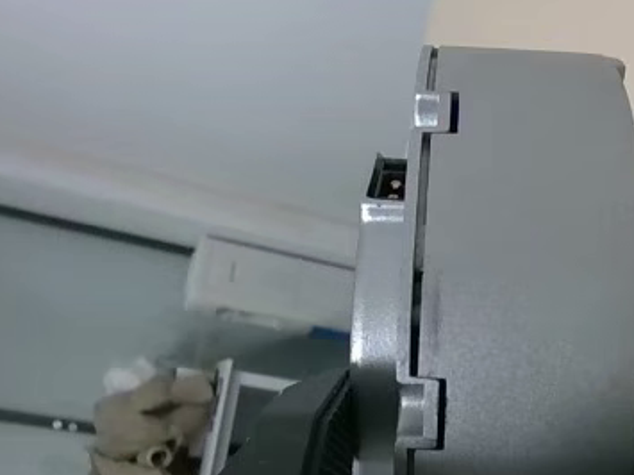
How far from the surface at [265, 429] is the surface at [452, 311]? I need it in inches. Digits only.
1.0
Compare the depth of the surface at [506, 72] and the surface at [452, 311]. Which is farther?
surface at [506, 72]
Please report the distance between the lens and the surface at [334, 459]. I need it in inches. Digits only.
3.2
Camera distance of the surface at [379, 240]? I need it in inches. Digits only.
3.8
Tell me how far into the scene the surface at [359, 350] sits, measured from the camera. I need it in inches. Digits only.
3.7
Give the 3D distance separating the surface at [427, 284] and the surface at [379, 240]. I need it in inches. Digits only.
0.6
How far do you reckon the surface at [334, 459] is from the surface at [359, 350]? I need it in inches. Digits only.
0.7
